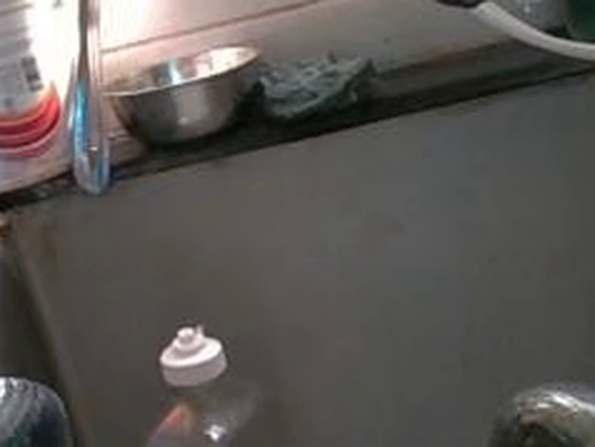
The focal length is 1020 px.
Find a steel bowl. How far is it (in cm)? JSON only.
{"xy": [181, 101], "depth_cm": 50.4}
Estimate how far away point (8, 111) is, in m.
0.50
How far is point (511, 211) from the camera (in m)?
0.53
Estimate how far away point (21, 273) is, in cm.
52.5
